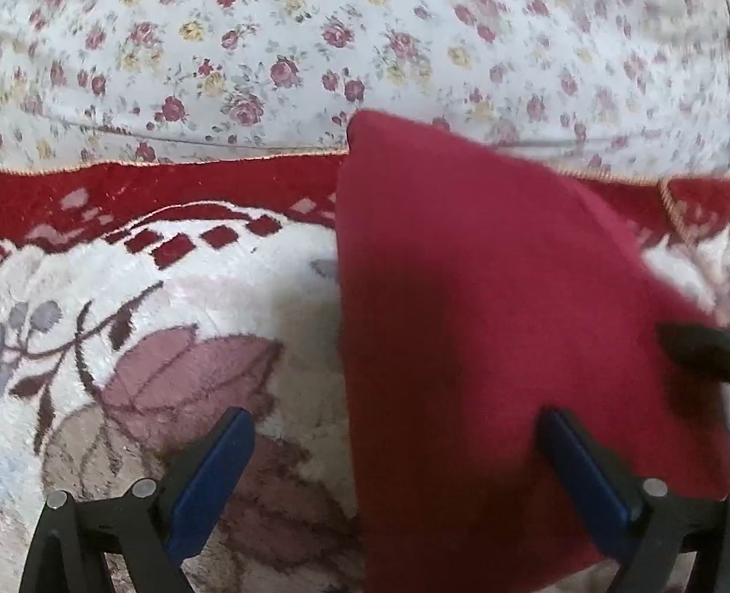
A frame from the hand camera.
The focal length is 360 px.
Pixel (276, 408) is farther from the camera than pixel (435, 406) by 37 millimeters.
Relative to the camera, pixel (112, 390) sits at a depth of 140 millimeters.
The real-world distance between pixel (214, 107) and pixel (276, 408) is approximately 278 millimeters.
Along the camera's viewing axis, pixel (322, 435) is 143 millimeters out.
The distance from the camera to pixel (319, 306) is 189 millimeters.
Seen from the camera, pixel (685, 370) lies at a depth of 107 millimeters.
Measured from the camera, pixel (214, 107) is 280 millimeters away.
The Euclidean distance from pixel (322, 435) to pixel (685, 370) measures 163 millimeters.
